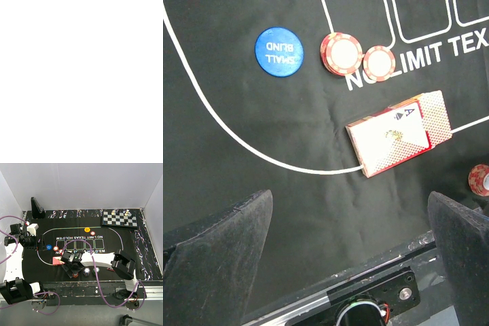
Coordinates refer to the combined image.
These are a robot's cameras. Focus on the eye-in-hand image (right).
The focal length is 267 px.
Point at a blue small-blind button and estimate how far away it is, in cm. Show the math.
Position in the image: (278, 51)
Endpoints: (279, 27), (279, 77)
Span in the image = 77 - 27 = 50 px
Physical span ≈ 5.0 cm
Depth = focal length * physical span / span in the image = 267 * 5.0 / 50 = 26.7 cm
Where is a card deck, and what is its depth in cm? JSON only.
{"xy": [399, 132], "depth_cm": 31.7}
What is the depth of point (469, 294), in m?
0.098
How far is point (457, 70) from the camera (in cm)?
34.3
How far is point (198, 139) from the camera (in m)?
0.279
